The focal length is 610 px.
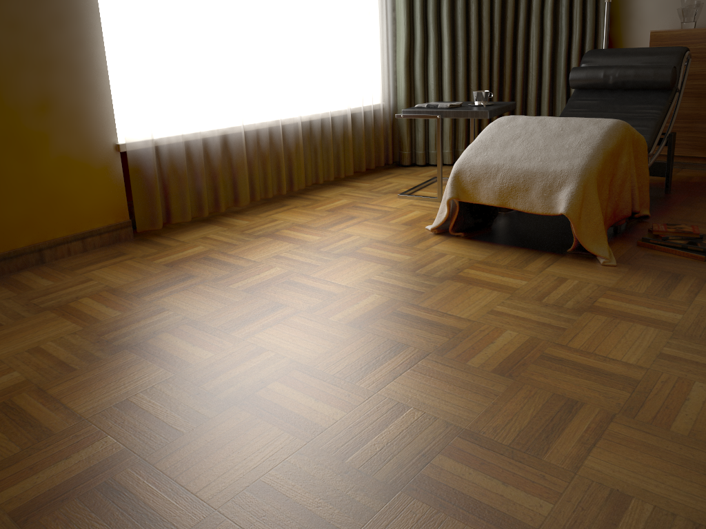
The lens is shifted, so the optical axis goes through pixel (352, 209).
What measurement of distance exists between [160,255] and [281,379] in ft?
4.30

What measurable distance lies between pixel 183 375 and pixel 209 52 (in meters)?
1.91

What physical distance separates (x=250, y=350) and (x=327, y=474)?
2.03 ft

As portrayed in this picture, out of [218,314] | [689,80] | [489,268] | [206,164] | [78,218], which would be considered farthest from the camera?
[689,80]

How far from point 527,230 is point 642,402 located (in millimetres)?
1449

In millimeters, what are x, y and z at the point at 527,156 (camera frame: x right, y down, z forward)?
(745, -229, 2595)

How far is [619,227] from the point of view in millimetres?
2770

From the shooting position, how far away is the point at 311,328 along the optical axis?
1.96 meters

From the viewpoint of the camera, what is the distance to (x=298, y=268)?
251cm

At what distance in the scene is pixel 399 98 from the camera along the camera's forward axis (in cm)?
442

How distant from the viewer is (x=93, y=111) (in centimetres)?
280

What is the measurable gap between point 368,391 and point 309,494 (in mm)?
393

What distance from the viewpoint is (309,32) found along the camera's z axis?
3.68 meters

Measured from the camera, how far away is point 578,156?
2.48 metres

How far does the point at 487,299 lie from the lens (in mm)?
2117

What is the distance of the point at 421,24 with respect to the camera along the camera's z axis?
4.23 meters

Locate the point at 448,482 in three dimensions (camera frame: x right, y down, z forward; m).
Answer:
(0.19, 0.56, 1.24)

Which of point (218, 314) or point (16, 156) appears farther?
point (16, 156)

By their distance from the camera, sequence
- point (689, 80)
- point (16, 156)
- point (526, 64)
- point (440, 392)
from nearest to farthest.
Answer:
point (440, 392)
point (16, 156)
point (689, 80)
point (526, 64)

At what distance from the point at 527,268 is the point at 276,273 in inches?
39.4

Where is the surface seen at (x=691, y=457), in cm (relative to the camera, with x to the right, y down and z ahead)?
(72, 52, 129)

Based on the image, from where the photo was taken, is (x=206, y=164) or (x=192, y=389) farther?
(x=206, y=164)

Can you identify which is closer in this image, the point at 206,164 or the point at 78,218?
the point at 78,218
